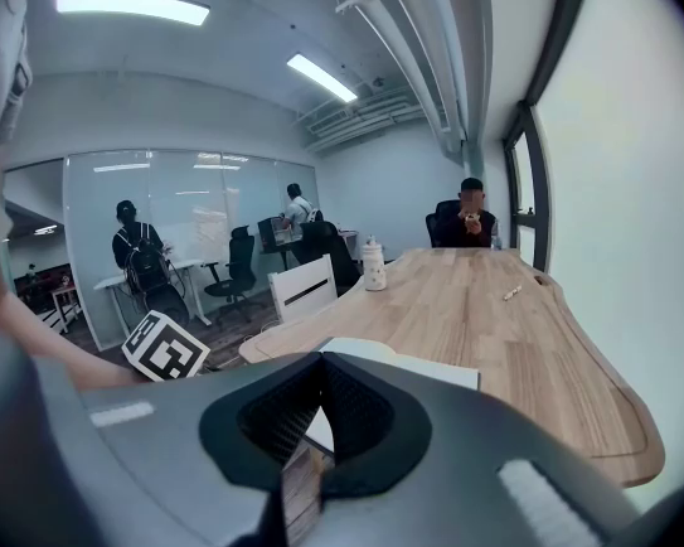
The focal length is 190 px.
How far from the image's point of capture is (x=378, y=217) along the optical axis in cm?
364.2

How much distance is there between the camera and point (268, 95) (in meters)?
2.222

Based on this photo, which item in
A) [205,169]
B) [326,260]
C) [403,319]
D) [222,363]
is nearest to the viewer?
[403,319]

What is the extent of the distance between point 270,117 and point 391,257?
361.1 centimetres

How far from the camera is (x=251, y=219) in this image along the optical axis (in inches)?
112.93

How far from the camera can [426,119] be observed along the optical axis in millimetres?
2548

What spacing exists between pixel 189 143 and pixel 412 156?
357.3 centimetres

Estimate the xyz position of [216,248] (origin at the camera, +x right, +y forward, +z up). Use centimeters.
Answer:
(-186.1, 243.5, 34.6)

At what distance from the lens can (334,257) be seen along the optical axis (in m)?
1.433

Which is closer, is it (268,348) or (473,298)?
(268,348)

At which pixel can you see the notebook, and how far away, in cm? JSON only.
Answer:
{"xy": [402, 362], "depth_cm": 32.2}

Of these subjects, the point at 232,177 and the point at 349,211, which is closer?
the point at 232,177

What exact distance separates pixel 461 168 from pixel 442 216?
1892 millimetres

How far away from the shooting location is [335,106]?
2.702 meters

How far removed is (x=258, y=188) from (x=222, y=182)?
0.669 metres

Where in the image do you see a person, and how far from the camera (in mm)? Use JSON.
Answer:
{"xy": [465, 219], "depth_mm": 1246}

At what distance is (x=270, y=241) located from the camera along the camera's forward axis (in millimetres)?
2801

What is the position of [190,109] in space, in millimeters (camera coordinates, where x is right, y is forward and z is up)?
(-2126, 1637, 2349)

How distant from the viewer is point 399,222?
3.435m
